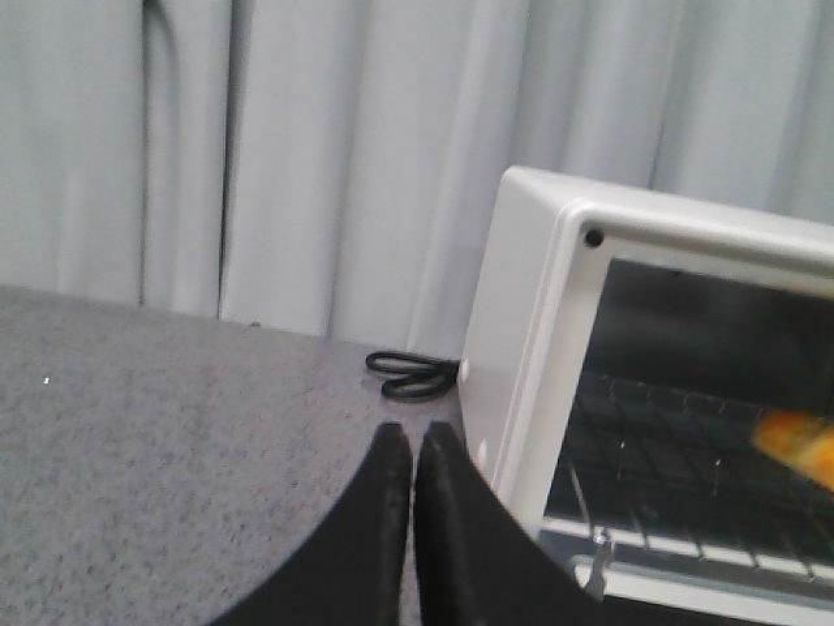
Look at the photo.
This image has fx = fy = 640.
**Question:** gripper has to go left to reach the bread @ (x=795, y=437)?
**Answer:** No

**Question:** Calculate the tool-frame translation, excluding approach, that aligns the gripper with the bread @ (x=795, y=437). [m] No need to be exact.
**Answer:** Right 0.21 m, down 0.13 m

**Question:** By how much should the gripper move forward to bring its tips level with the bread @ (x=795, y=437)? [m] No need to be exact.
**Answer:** 0.20 m

